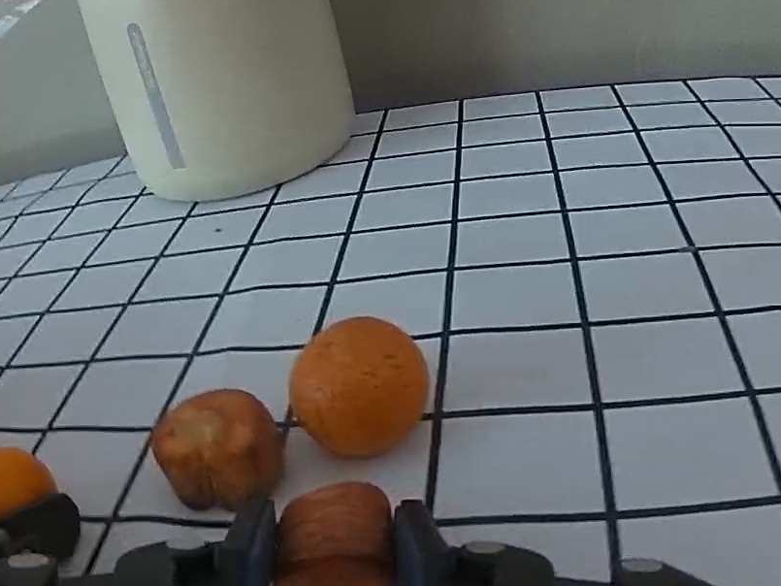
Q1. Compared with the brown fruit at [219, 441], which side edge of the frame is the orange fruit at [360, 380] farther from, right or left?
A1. left

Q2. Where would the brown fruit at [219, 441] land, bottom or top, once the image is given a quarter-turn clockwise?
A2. top

